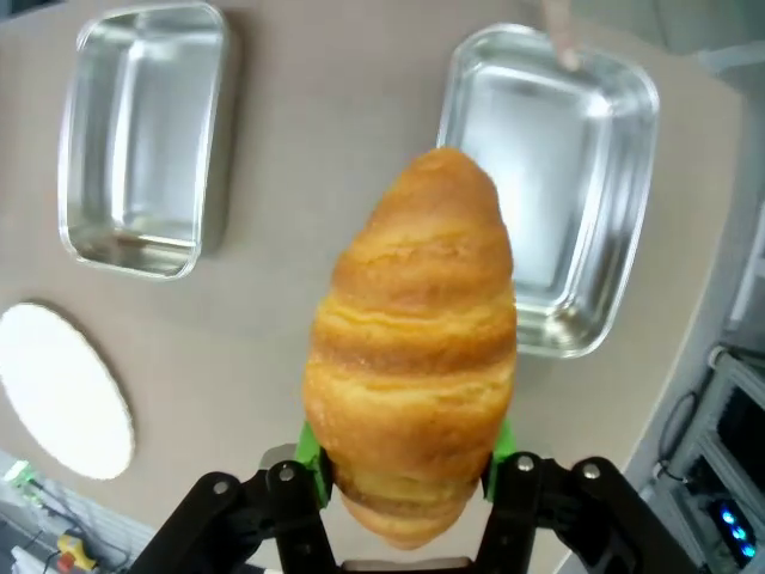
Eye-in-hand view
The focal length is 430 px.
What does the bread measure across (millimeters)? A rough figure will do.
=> 54 mm
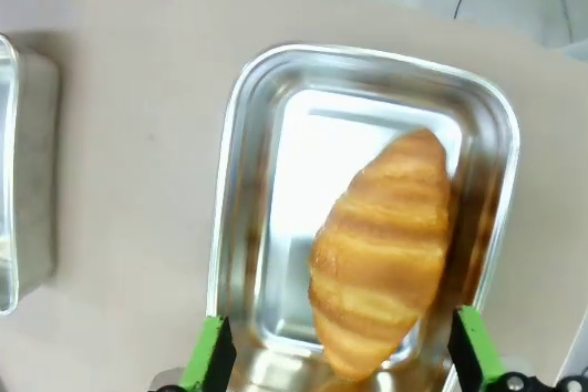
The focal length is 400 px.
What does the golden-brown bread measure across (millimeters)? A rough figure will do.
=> 66 mm
